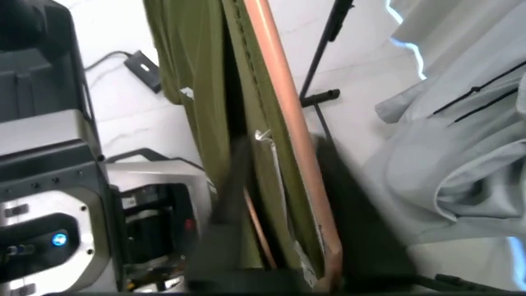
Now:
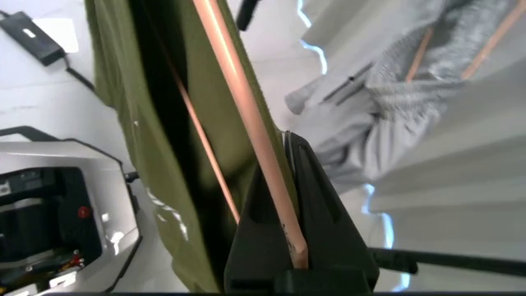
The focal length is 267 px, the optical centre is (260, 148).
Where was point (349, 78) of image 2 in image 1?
[473, 88]
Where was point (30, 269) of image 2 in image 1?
[151, 270]
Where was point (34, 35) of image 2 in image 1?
[148, 69]
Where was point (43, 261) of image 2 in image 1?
[160, 264]
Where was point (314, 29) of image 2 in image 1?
[406, 25]
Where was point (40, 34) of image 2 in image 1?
[153, 67]
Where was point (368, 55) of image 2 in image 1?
[501, 59]
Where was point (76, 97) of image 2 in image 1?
[180, 118]
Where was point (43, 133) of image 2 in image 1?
[157, 153]
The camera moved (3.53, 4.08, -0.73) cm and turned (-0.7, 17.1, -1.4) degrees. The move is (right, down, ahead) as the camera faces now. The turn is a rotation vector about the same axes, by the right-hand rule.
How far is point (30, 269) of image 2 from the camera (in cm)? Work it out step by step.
Match in image 1: (151, 270)
Lens distortion: small
Without the rotation = (151, 270) rotated by (0.7, -17.1, 1.4) degrees = (39, 285)
Parallax in y = 285 - 269 = 16 px
Pixels from centre = 285 - 148 = 137 px
Depth = (focal length · move down - pixels from centre · move ahead) / parallax = (267 · 4.08 - 137 · (-0.73)) / 16 = (1089.36 - (-100.01)) / 16 = 1189.37 / 16 = 74.3 cm
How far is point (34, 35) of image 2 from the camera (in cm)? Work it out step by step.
Match in image 1: (148, 69)
Lens distortion: small
Without the rotation = (148, 69) rotated by (0.7, -17.1, 1.4) degrees = (39, 45)
Parallax in y = 45 - 35 = 10 px
Pixels from centre = 45 - 148 = -103 px
Depth = (focal length · move down - pixels from centre · move ahead) / parallax = (267 · 4.08 - (-103) · (-0.73)) / 10 = (1089.36 - 75.19) / 10 = 1014.17 / 10 = 101.4 cm
